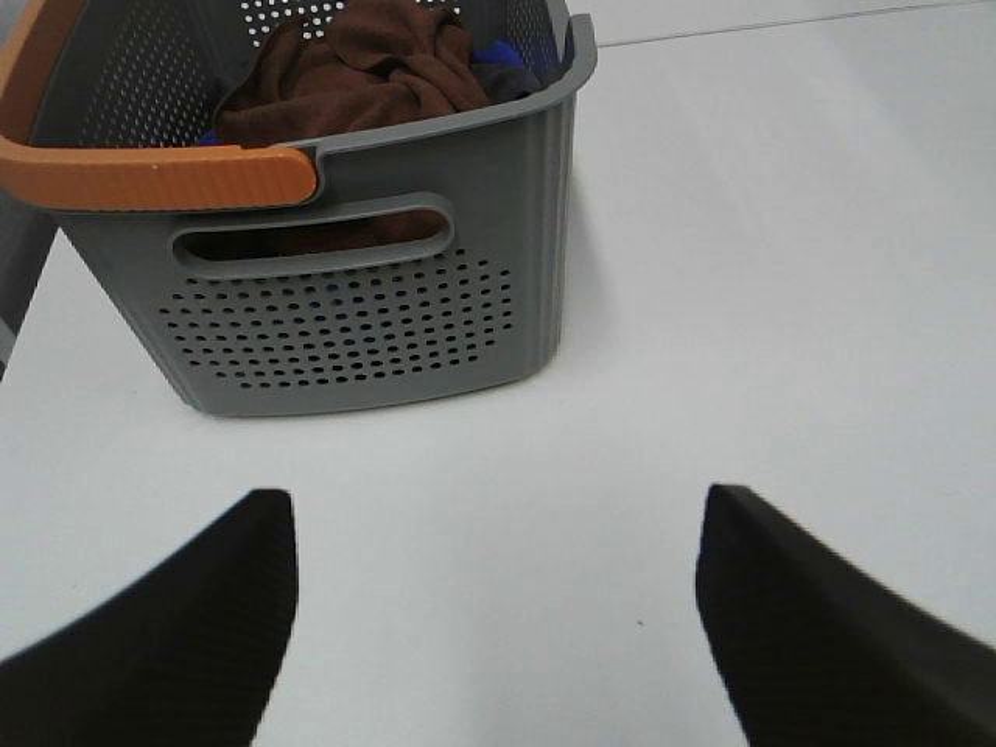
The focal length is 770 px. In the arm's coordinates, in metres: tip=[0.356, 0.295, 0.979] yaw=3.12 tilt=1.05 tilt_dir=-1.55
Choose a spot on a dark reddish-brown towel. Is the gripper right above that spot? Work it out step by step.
Dark reddish-brown towel: pixel (361, 73)
Where the gripper would land: below the image
Offset right in the image ~ -0.094 m
Offset up in the image ~ 0.393 m
Image right, in the arm's axes = (cos(yaw), sin(yaw)) = (cos(3.12), sin(3.12)) = (-1.000, 0.022)
Image up, in the arm's axes = (-sin(yaw), cos(yaw)) = (-0.022, -1.000)
Move = offset right * image right + offset up * image up = -0.094 * (-1.000, 0.022) + 0.393 * (-0.022, -1.000) = (0.085, -0.395) m
New position = tip + move = (0.356, 0.295) + (0.085, -0.395) = (0.441, -0.100) m
Length of the move = sqrt(0.085**2 + (-0.395)**2) = 0.404 m
Lined up (within 0.02 m)? 0.404 >= 0.02, so no
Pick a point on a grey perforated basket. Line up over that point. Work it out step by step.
Grey perforated basket: pixel (358, 321)
Where the gripper would land: below the image
Offset right in the image ~ -0.076 m
Offset up in the image ~ 0.197 m
Image right, in the arm's axes = (cos(yaw), sin(yaw)) = (cos(3.12), sin(3.12)) = (-1.000, 0.022)
Image up, in the arm's axes = (-sin(yaw), cos(yaw)) = (-0.022, -1.000)
Move = offset right * image right + offset up * image up = -0.076 * (-1.000, 0.022) + 0.197 * (-0.022, -1.000) = (0.072, -0.199) m
New position = tip + move = (0.356, 0.295) + (0.072, -0.199) = (0.428, 0.096) m
Length of the move = sqrt(0.072**2 + (-0.199)**2) = 0.212 m
Lined up already (within 0.02 m)? 0.212 >= 0.02, so no
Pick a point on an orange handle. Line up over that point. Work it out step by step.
Orange handle: pixel (150, 171)
Where the gripper would land: below the image
Offset right in the image ~ -0.136 m
Offset up in the image ~ 0.187 m
Image right, in the arm's axes = (cos(yaw), sin(yaw)) = (cos(3.12), sin(3.12)) = (-1.000, 0.022)
Image up, in the arm's axes = (-sin(yaw), cos(yaw)) = (-0.022, -1.000)
Move = offset right * image right + offset up * image up = -0.136 * (-1.000, 0.022) + 0.187 * (-0.022, -1.000) = (0.132, -0.190) m
New position = tip + move = (0.356, 0.295) + (0.132, -0.190) = (0.488, 0.105) m
Length of the move = sqrt(0.132**2 + (-0.190)**2) = 0.231 m
Lined up already (within 0.02 m)? 0.231 >= 0.02, so no
